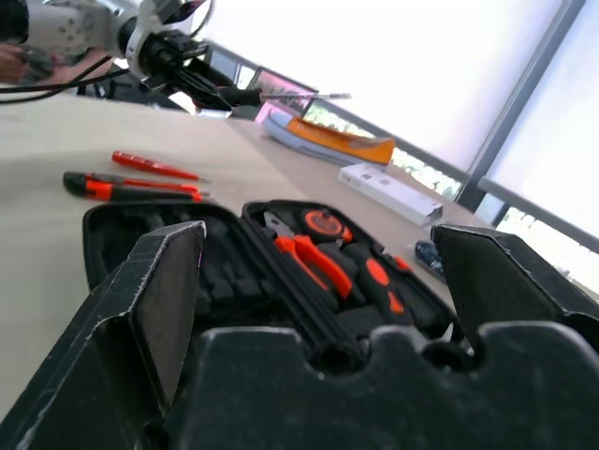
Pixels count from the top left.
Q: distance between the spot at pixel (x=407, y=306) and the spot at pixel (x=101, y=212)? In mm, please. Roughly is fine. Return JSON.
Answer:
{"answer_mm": 290}
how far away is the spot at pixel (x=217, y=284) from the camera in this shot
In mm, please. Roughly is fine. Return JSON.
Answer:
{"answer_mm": 293}
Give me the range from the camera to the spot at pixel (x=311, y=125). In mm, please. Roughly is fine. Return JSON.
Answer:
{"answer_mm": 749}
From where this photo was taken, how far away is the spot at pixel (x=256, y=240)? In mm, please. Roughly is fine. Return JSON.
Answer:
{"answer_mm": 352}
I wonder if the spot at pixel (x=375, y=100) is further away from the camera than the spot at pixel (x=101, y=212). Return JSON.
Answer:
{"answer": true}
